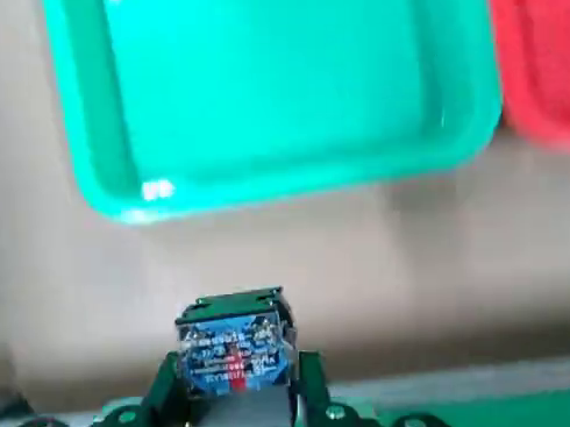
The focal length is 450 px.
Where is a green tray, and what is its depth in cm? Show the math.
Pixel: (237, 68)
Edge pixels: (58, 81), (487, 16)
Apparent span = sqrt((487 - 58)^2 + (81 - 16)^2) = 434 px
Physical span: about 26.6 cm
Depth = focal length * physical span / apparent span = 450 * 26.6 / 434 = 27.6 cm
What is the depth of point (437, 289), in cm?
29.1
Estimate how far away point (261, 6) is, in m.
0.297
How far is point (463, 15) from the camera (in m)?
0.254
